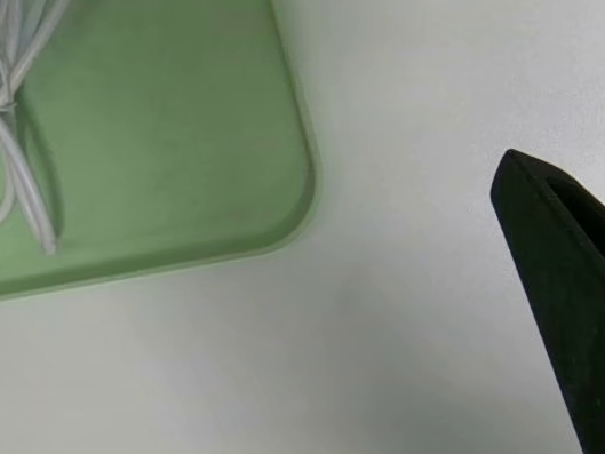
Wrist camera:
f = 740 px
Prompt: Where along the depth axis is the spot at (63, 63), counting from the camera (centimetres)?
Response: Along the camera's viewing axis, the spot at (63, 63) is 32.9 cm out.

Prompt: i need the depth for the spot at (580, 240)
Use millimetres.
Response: Relative to the camera, the spot at (580, 240) sits at a depth of 102 mm.

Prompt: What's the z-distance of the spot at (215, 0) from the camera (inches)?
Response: Seen from the camera, the spot at (215, 0) lies at a depth of 12.2 in.

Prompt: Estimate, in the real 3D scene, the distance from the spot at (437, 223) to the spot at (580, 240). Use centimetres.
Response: The spot at (437, 223) and the spot at (580, 240) sit about 21.5 cm from each other.

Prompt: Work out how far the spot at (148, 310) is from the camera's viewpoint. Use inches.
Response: From the lens, the spot at (148, 310) is about 13.9 in away.

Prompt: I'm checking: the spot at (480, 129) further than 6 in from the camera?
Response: Yes

